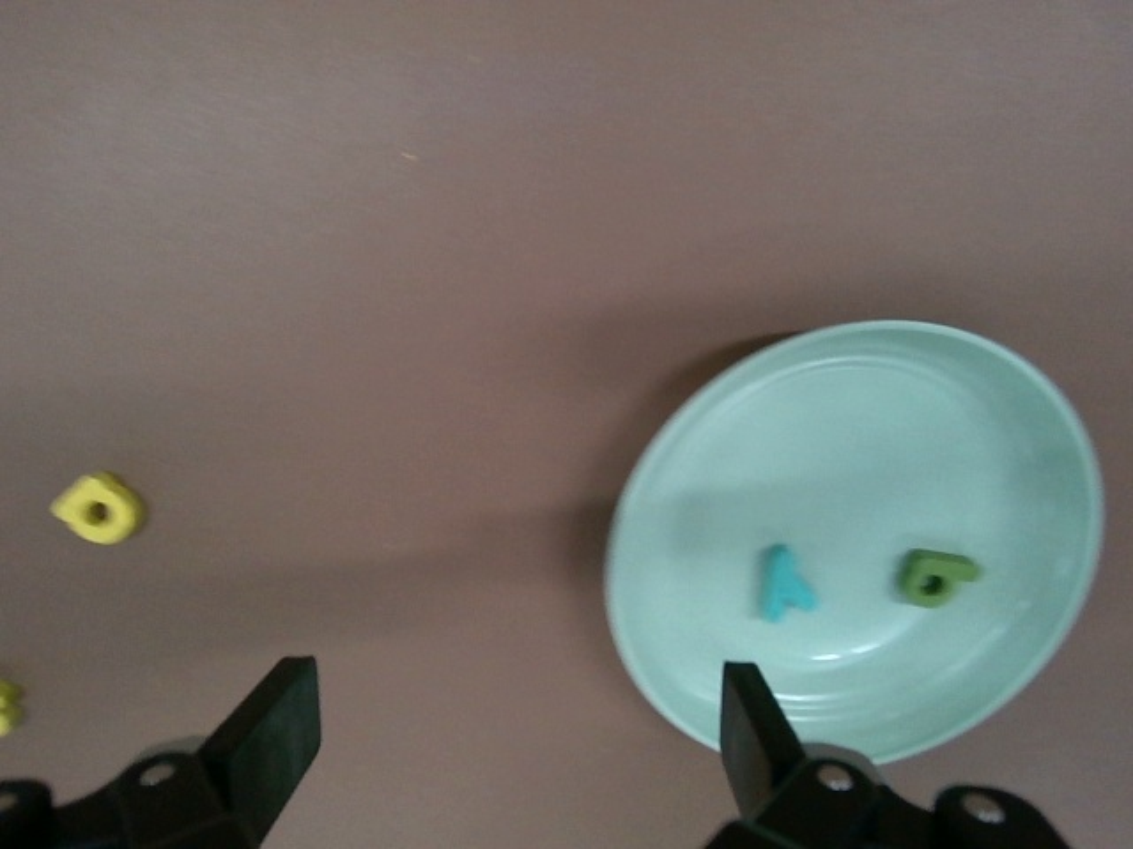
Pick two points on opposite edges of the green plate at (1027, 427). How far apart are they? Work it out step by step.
Actual size ≈ 19.9 cm
Edge pixels: (615, 517), (1098, 560)
Size in pixels = √((1098 − 615)² + (560 − 517)²) = 485 px
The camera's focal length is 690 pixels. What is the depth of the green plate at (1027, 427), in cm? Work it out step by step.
Depth = focal length × actual size ÷ size in pixels = 690 × 19.9 ÷ 485 = 28.3 cm
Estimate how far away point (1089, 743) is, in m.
0.33
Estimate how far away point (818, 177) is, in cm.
25.3
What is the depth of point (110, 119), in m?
0.24
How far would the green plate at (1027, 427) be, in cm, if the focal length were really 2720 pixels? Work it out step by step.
Depth = focal length × actual size ÷ size in pixels = 2720 × 19.9 ÷ 485 = 111.6 cm
